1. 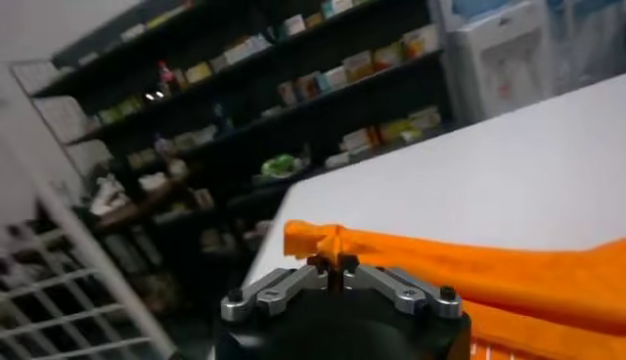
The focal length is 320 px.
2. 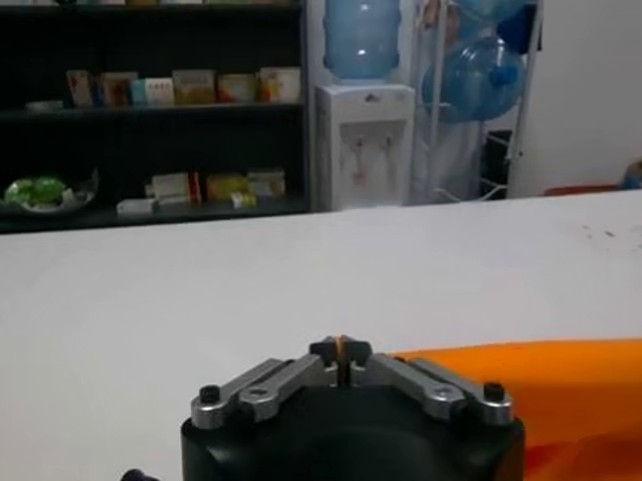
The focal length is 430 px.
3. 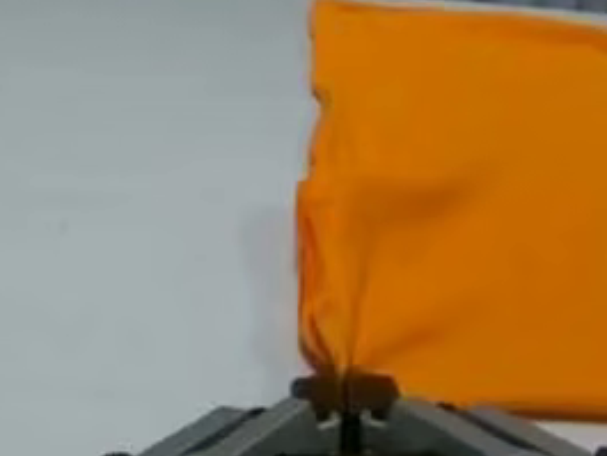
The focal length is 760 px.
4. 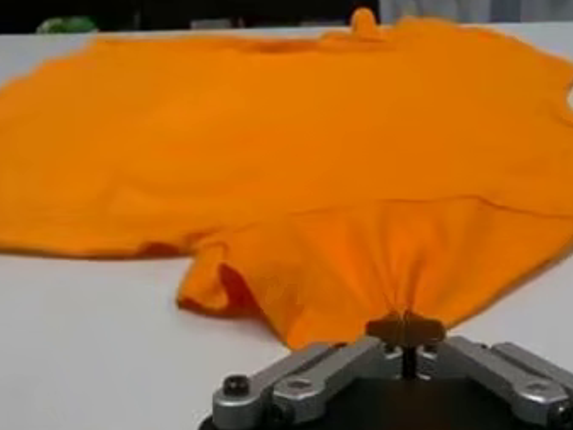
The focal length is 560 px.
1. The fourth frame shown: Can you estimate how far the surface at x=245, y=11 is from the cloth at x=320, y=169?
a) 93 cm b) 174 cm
b)
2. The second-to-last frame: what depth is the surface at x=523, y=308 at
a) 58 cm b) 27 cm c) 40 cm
b)
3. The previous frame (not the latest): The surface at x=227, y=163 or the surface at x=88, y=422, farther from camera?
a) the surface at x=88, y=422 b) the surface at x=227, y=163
b)
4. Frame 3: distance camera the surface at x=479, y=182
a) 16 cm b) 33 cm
b)
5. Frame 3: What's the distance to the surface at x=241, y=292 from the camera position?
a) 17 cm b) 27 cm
b)
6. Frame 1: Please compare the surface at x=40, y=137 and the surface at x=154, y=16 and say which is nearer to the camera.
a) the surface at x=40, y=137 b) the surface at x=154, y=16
b)
